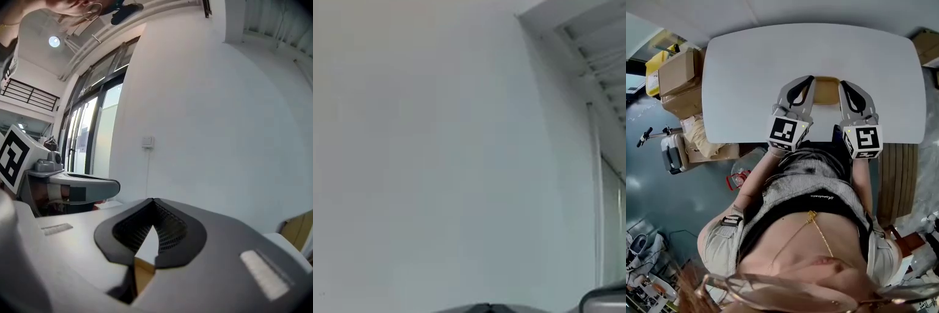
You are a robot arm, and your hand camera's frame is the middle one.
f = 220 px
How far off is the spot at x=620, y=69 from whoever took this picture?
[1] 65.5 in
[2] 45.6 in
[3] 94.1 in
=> [1]
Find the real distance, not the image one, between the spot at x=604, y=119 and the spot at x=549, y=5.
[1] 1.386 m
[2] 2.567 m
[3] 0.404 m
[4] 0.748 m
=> [1]
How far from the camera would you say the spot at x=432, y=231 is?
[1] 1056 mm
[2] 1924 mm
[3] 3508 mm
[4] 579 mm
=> [4]
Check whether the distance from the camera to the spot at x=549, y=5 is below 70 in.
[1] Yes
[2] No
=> [1]
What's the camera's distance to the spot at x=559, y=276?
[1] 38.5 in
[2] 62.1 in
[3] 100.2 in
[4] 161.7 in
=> [1]
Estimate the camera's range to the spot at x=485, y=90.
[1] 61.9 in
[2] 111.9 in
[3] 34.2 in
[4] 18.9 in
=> [3]
